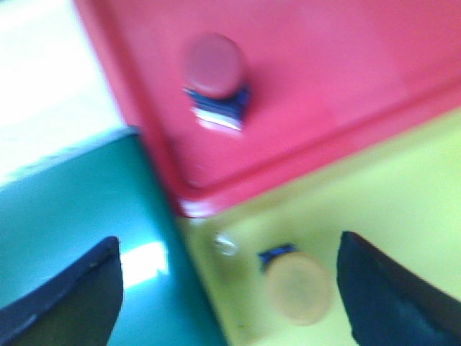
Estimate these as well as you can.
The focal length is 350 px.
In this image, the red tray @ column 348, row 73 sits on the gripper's right.
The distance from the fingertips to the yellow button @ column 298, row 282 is nine centimetres.
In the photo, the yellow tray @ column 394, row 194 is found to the right of the gripper.
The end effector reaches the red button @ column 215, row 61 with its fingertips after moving one centimetre to the left, five centimetres up and twelve centimetres forward.
